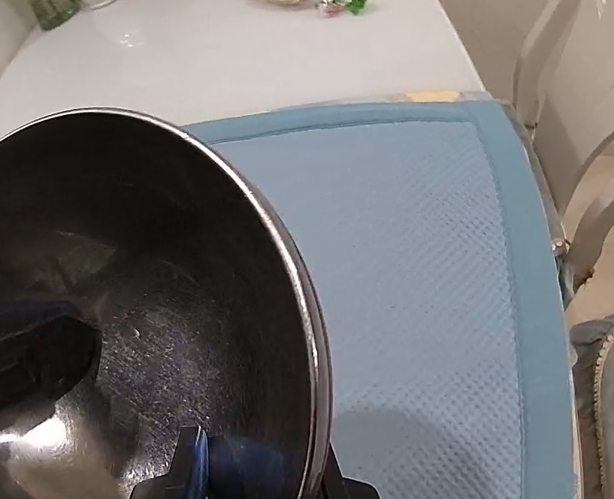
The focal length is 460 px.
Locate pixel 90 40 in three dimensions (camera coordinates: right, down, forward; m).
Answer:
(-0.360, -0.386, 0.691)

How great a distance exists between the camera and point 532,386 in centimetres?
26.5

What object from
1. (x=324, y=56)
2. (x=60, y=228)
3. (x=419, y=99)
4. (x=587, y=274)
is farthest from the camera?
(x=587, y=274)

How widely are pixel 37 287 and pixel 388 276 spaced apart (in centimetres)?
24.6

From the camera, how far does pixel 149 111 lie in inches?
20.23

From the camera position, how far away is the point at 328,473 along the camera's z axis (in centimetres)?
8.8

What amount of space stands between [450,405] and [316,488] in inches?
8.51

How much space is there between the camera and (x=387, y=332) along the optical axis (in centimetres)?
30.5

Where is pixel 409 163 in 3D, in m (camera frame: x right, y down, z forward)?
(0.086, -0.073, 0.378)

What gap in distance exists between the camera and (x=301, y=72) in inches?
19.46

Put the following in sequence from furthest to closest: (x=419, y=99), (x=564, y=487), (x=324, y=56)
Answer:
(x=324, y=56) → (x=419, y=99) → (x=564, y=487)

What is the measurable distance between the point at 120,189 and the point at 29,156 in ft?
0.095

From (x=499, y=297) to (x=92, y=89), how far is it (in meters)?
0.578

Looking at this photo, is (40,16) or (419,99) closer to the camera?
(419,99)

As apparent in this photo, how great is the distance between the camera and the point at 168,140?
10.1 centimetres

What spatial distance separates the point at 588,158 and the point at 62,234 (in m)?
0.704

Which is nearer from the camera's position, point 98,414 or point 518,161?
point 98,414

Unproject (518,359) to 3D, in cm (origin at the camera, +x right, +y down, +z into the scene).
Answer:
(14.2, 6.7, 27.6)

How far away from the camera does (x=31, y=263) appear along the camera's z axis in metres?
0.126

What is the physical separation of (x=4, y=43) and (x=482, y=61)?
107.7cm

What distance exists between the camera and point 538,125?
2.447 ft

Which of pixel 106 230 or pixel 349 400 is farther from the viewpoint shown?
pixel 349 400

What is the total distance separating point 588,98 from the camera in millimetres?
576
